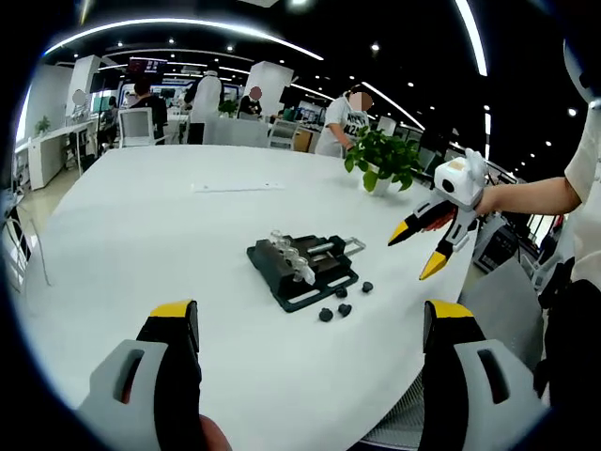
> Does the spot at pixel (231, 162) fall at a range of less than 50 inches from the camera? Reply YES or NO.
YES
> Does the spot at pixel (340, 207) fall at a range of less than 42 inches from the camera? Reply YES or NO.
YES
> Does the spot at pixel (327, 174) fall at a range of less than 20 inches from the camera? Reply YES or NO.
NO
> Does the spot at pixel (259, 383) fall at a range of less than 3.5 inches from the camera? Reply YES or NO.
NO
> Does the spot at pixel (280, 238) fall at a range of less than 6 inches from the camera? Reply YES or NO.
NO
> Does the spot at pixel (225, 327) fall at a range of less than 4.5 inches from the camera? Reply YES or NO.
NO
